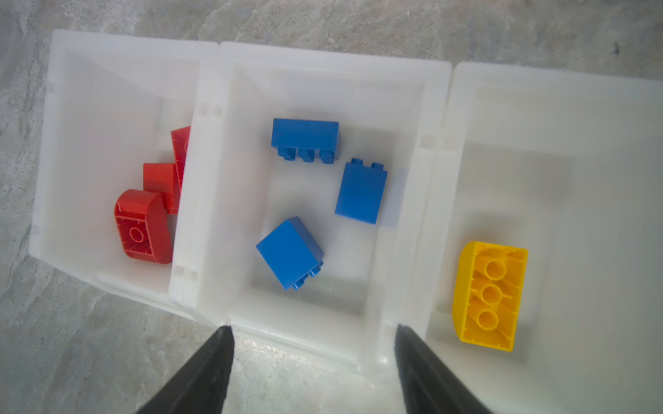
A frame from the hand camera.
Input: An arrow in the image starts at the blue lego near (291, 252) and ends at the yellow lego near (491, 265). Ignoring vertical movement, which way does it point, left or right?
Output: right
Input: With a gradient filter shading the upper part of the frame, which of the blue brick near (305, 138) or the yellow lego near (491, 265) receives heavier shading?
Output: the blue brick
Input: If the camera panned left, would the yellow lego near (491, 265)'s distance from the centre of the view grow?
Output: yes
